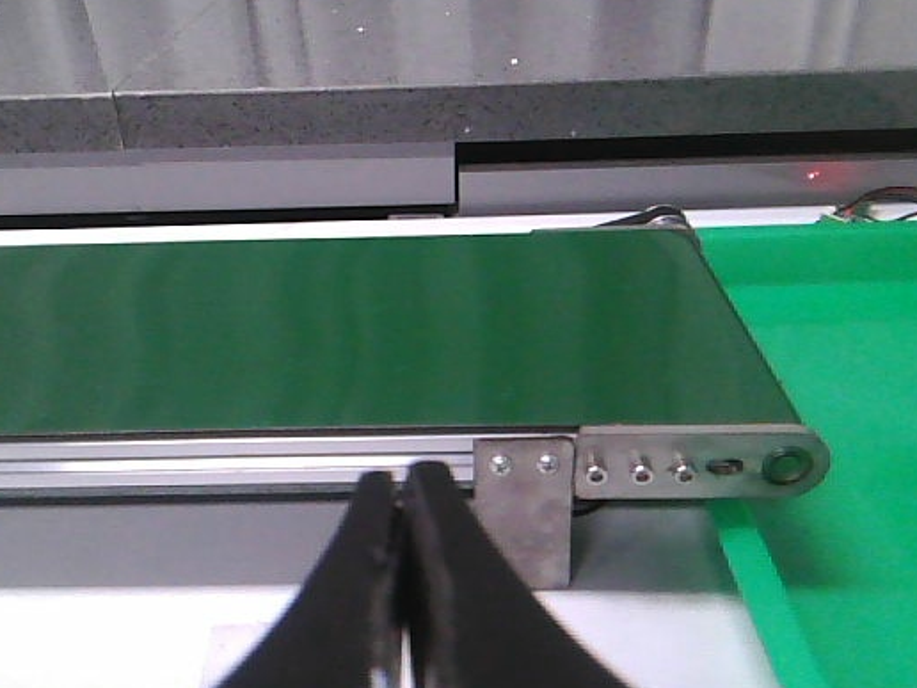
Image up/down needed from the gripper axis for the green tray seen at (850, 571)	down
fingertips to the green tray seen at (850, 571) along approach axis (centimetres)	16.6
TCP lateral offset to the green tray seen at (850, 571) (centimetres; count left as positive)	-15.9
